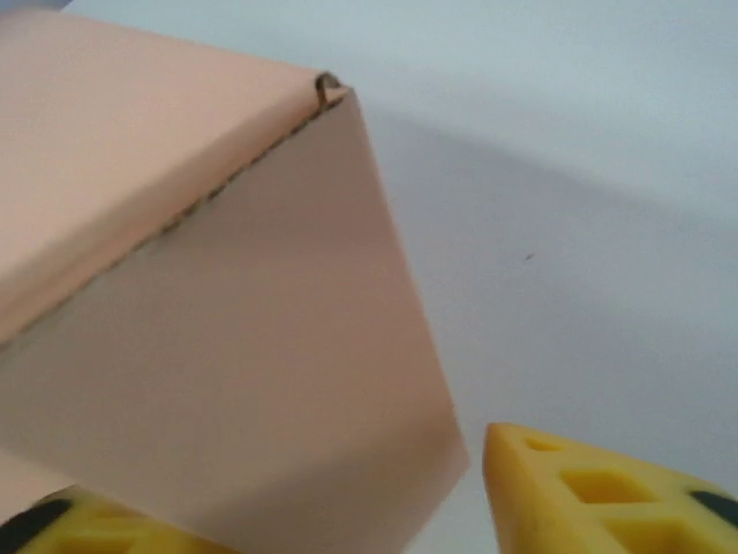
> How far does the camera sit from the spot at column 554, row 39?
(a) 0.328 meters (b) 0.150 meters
a
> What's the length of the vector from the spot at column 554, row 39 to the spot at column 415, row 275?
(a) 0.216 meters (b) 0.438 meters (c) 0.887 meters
a
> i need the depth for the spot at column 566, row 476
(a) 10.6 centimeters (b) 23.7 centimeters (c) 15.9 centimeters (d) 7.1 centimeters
d
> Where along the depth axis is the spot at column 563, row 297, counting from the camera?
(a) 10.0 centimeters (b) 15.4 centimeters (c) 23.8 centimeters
c
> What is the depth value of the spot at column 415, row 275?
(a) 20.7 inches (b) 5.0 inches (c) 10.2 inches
c
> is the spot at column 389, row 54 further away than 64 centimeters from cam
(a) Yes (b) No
b
